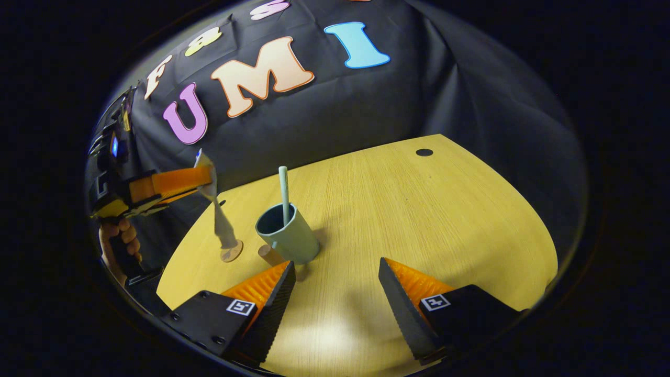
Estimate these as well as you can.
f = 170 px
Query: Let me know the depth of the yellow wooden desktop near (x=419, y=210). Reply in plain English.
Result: I'd estimate 28.9 cm.
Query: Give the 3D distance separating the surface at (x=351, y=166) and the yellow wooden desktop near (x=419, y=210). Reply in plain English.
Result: I'd say 29.6 cm.
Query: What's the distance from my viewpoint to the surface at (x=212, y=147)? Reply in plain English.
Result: About 58.4 cm from the camera.
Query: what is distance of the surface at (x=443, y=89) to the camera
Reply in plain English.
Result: It's about 44.9 cm away.
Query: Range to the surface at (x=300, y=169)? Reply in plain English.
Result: 65.5 cm, roughly.
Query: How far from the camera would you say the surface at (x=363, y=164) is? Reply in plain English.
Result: 51.8 cm.
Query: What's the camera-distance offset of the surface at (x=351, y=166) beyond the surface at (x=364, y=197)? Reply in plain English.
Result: 15.2 cm.
